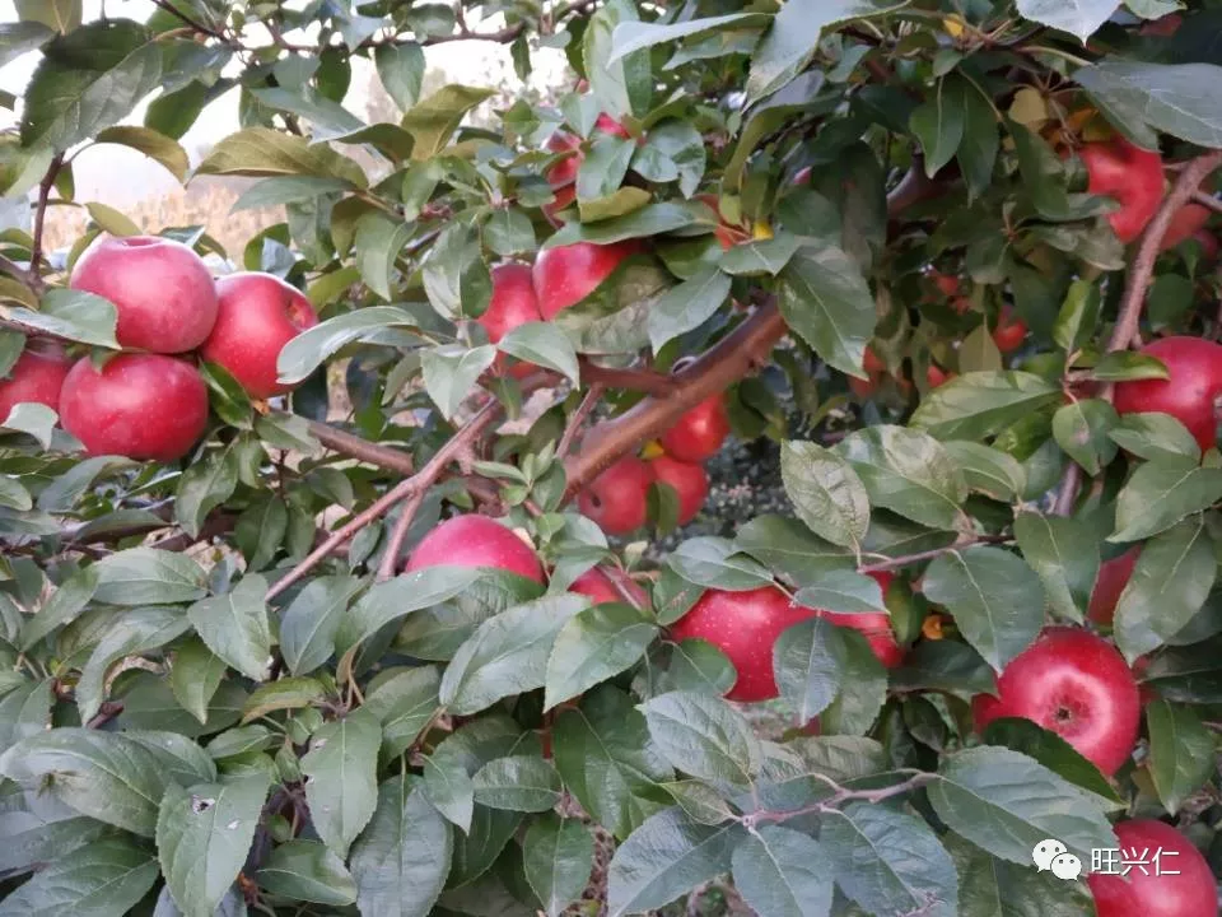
which farther the green leaf at column 1015, row 805 vs the ripe red apple at column 1071, row 694 = The ripe red apple.
camera-to-point column 28, row 162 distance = 0.862 meters.
point column 1166, row 455 z distance from camera = 0.776 meters.
range the green leaf at column 1015, row 805 to the ripe red apple at column 1071, row 694 = 0.159 meters.
point column 887, row 493 depth from viewpoint = 0.779 meters.
point column 976, row 469 camera depth = 0.796 meters.
